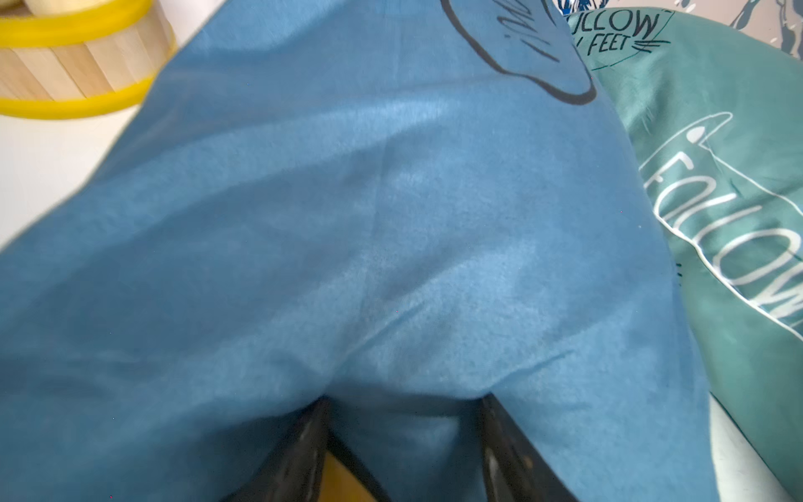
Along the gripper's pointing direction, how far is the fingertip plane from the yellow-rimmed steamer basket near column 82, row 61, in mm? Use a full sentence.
The fingertips would draw even with the yellow-rimmed steamer basket near column 82, row 61 after a forward move of 175 millimetres.

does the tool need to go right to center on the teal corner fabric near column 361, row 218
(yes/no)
no

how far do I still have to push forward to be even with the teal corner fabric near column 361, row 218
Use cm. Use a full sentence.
Moving straight along its axis, the tool tip reaches the level of the teal corner fabric near column 361, row 218 after 1.8 centimetres.

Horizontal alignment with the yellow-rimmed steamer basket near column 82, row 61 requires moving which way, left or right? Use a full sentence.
For alignment with the yellow-rimmed steamer basket near column 82, row 61, the direction of travel is left.

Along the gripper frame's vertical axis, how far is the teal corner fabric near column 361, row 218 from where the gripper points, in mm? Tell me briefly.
You'd move 56 millimetres up.

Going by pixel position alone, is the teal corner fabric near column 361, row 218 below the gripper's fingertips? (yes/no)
No.

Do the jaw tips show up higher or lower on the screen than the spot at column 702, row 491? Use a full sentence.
The jaw tips are higher in the picture.

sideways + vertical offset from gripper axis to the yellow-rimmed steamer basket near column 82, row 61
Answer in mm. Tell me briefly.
You'd move 229 millimetres left and 108 millimetres up.

